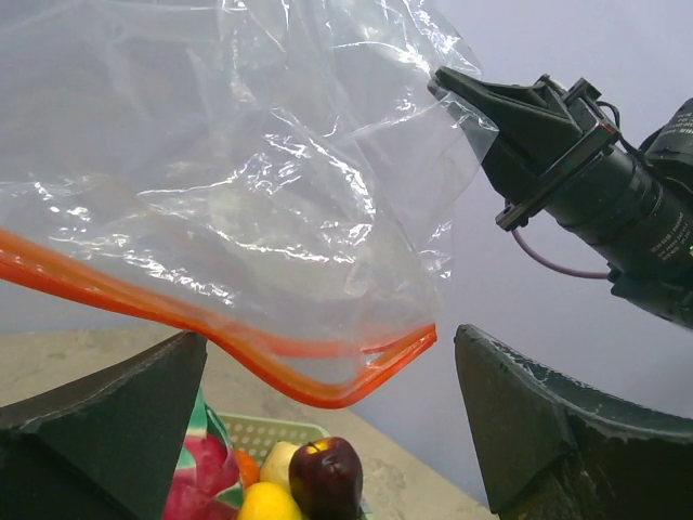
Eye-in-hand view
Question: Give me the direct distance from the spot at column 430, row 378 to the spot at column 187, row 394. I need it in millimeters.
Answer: It comes to 719 mm.

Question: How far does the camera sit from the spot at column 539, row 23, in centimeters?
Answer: Maybe 64.0 cm.

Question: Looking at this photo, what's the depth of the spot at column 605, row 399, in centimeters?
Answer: Its depth is about 8.3 cm.

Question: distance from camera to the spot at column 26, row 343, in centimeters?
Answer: The depth is 58.9 cm.

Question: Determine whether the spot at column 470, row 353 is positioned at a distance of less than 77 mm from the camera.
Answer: Nope

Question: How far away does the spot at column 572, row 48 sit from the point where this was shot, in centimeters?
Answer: Approximately 63.8 cm.

